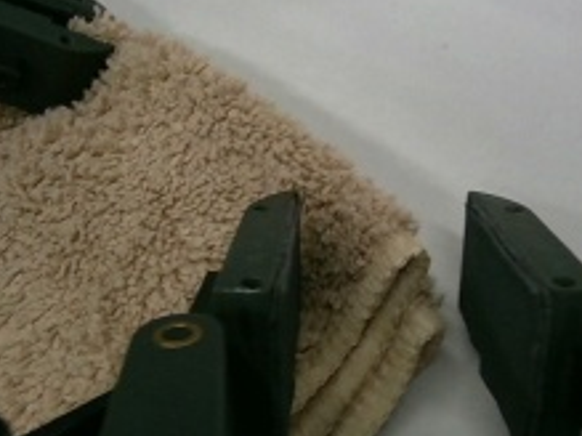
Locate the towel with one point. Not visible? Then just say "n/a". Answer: x=41, y=269
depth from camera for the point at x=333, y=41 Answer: 5.9 inches
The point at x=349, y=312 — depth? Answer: 3.5 inches
